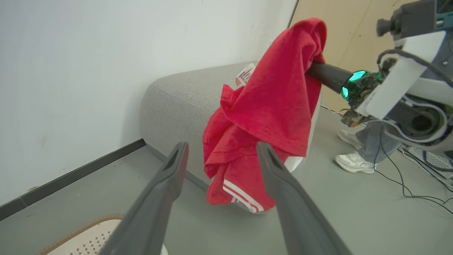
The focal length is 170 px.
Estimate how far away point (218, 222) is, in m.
0.583
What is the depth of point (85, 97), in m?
0.493
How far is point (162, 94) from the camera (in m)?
0.551
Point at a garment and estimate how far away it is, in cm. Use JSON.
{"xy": [264, 112], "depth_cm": 20.6}
